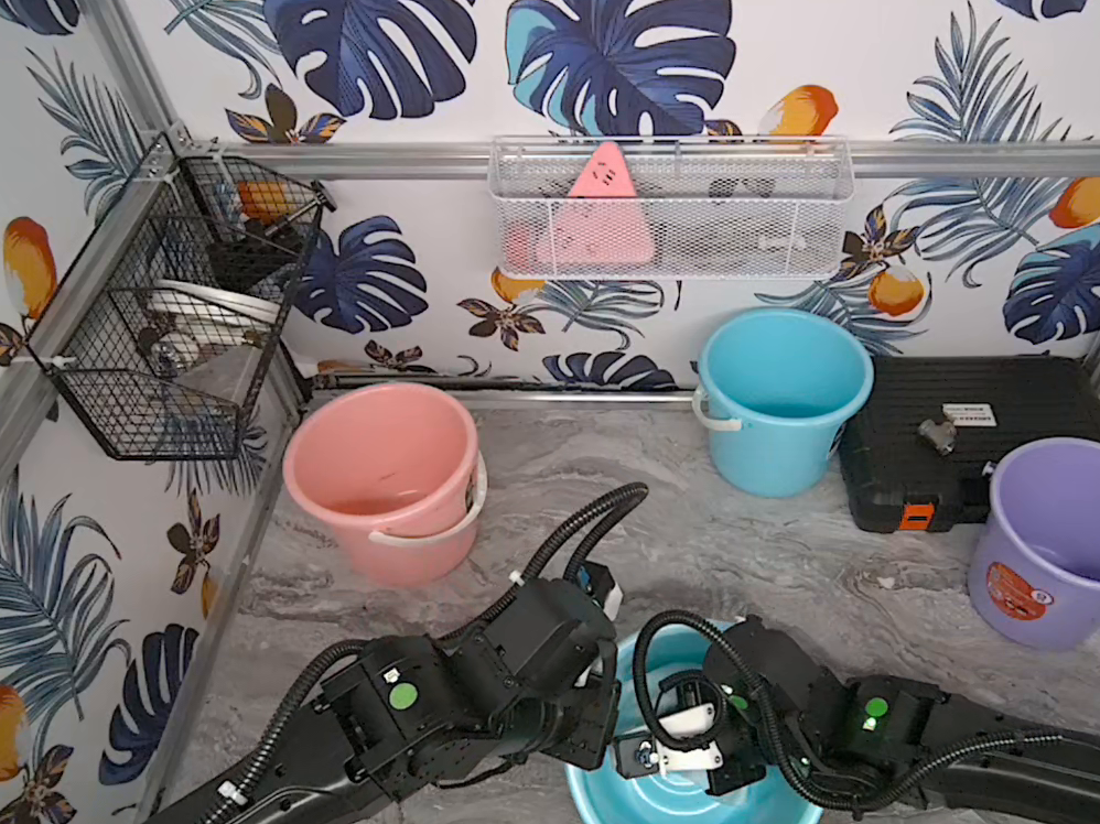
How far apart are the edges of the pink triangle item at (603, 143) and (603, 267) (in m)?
0.133
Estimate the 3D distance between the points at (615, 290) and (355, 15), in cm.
43.8
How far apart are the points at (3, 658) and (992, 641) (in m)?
1.013
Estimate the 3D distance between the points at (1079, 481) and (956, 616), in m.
0.215
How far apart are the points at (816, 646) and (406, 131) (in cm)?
76.3
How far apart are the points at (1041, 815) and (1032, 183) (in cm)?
78.4
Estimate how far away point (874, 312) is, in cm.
115.4
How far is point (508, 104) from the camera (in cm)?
91.0
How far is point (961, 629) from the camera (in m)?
1.000
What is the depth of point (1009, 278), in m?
1.107
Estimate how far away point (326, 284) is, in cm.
112.8
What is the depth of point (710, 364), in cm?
103.5
